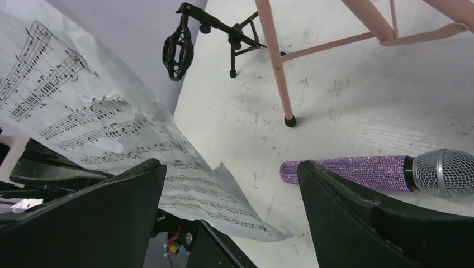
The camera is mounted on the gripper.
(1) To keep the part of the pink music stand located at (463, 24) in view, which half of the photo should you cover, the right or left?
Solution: Left
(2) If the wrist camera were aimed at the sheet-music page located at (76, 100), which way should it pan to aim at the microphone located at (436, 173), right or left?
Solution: Right
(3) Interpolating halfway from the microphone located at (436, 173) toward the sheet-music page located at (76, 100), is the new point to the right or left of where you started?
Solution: Left
